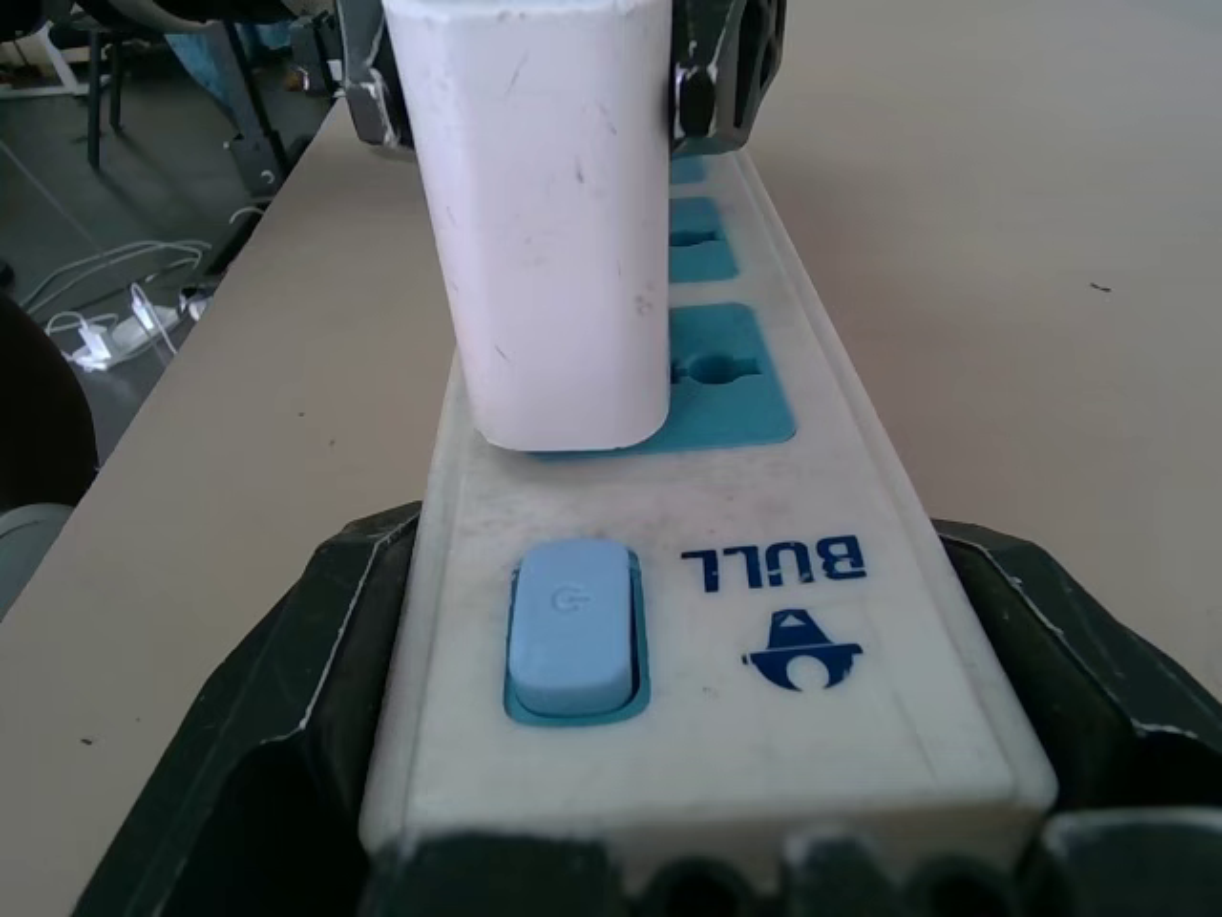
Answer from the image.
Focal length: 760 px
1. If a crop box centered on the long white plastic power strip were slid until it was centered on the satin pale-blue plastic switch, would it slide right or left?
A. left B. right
A
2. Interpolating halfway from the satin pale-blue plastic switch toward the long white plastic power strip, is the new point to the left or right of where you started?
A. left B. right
B
